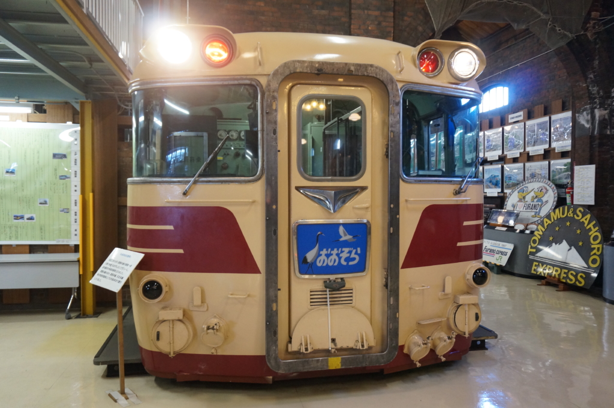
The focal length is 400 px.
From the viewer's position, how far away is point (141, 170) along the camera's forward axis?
9.86 feet

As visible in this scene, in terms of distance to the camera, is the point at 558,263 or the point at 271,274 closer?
the point at 271,274

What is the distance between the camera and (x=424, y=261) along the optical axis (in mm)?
3152

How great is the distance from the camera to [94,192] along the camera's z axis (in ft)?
17.0

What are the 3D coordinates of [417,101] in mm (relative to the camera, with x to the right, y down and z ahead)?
(863, -802, 3113)

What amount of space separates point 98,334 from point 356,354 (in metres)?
3.17

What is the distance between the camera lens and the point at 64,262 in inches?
197

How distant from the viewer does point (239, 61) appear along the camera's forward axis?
2.87 m

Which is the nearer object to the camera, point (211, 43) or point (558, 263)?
point (211, 43)

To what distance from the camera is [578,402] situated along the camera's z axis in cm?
305

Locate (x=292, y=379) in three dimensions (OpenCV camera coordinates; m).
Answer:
(-0.12, 1.46, 3.30)

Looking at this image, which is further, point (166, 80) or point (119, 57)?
point (119, 57)

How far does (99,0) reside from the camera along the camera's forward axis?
3.83 m

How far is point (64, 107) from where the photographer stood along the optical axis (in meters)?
5.39

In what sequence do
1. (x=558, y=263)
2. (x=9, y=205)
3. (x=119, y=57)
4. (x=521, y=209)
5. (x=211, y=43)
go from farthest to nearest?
1. (x=521, y=209)
2. (x=558, y=263)
3. (x=9, y=205)
4. (x=119, y=57)
5. (x=211, y=43)

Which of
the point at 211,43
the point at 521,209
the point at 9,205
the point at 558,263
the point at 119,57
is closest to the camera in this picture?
the point at 211,43

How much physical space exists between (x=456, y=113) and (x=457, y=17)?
3.89 m

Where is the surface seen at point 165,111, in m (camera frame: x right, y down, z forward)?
(-1.05, -0.68, 2.93)

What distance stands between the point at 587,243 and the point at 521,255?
5.12 ft

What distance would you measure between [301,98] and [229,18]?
5.33 meters

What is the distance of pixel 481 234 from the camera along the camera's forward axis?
344 cm

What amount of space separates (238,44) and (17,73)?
357cm

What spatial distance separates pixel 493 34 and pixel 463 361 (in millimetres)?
11391
